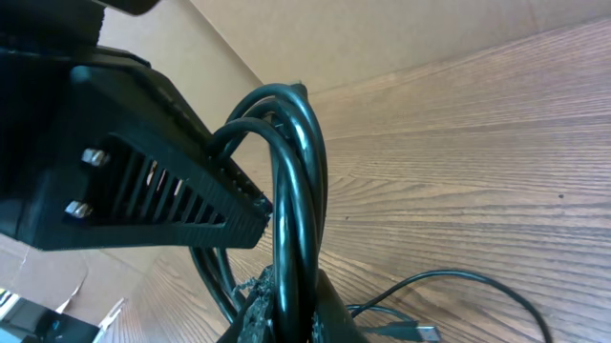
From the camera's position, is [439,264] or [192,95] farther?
[192,95]

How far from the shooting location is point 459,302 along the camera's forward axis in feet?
0.893

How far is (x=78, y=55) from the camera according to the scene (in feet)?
0.325

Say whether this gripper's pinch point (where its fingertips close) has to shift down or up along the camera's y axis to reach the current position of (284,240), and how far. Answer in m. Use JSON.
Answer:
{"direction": "up", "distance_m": 0.017}

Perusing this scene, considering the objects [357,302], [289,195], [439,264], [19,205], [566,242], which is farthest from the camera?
[357,302]

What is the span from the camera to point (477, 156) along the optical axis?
1.164 feet

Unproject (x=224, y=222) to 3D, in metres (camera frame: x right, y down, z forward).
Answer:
(-0.029, 0.020, 0.117)

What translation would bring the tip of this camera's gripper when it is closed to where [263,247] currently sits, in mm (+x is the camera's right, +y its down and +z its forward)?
(-66, 97, 432)

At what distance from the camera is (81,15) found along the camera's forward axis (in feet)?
0.360

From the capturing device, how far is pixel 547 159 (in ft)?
0.979

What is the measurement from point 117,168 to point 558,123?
38.9cm

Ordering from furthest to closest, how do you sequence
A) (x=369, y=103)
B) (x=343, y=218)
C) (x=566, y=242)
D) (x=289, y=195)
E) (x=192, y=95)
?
1. (x=192, y=95)
2. (x=369, y=103)
3. (x=343, y=218)
4. (x=566, y=242)
5. (x=289, y=195)

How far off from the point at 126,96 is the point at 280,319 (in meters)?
0.081

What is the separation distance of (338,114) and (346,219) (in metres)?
0.278

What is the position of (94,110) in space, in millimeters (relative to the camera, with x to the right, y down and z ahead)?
(-63, -18, 93)

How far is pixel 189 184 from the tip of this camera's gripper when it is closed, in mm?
51

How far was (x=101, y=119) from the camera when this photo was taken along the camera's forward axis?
0.095m

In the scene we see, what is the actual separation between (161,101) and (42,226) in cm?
5.8

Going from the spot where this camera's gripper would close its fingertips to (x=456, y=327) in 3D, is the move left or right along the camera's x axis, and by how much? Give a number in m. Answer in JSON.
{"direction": "right", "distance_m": 0.131}

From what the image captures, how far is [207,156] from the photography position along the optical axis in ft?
0.383

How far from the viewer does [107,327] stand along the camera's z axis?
76.6 centimetres

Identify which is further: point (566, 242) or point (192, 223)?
point (566, 242)

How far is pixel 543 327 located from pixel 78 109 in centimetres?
30.8

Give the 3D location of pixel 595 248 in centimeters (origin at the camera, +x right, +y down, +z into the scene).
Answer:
(22.2, 6.0, 23.4)

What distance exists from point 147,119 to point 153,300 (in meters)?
0.716

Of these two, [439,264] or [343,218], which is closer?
[439,264]

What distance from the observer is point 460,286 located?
11.03 inches
